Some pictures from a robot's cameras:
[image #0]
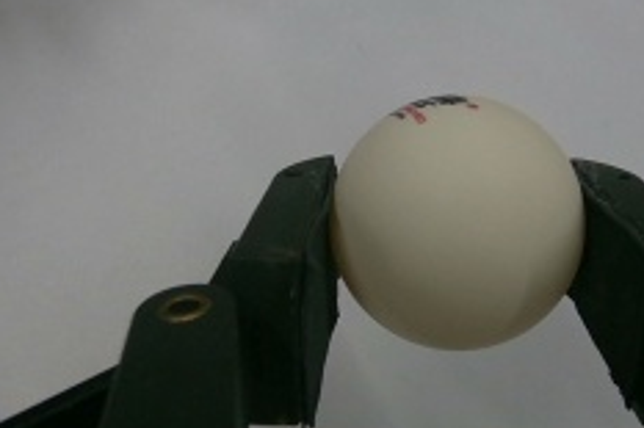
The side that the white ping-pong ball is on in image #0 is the right.
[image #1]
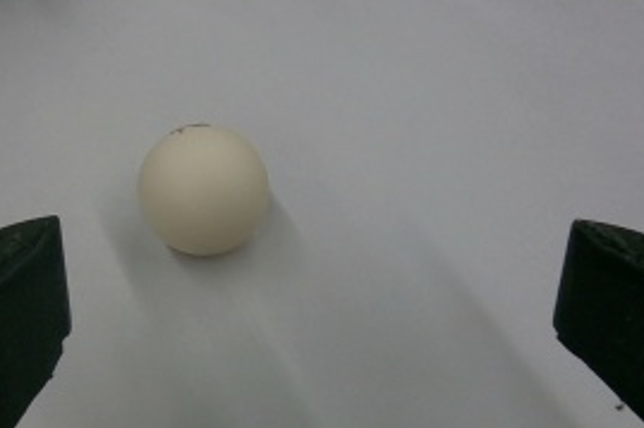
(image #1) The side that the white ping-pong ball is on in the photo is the left.
